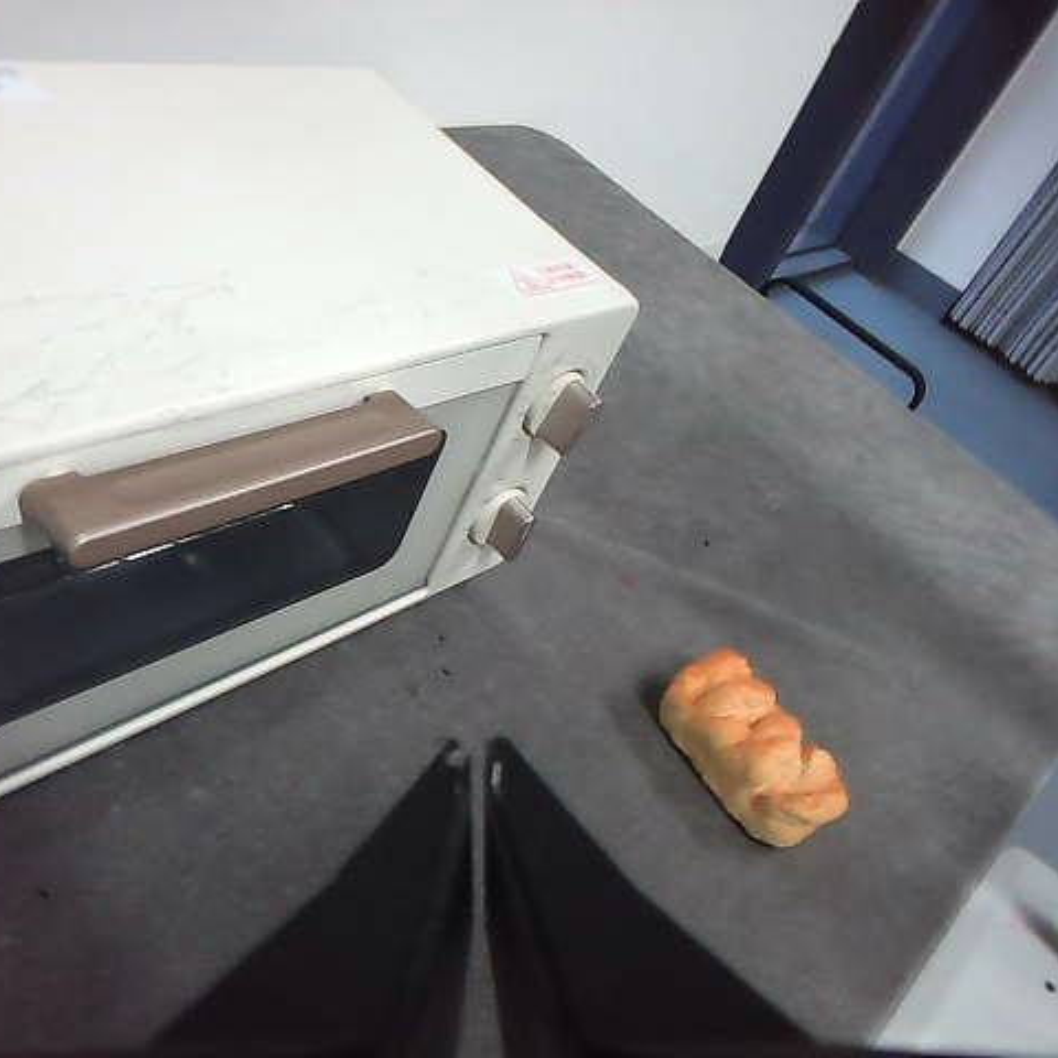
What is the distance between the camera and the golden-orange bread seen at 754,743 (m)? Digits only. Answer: 0.507
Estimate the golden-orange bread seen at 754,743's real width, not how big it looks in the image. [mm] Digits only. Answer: 58
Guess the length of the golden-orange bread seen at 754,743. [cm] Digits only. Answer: 10.5
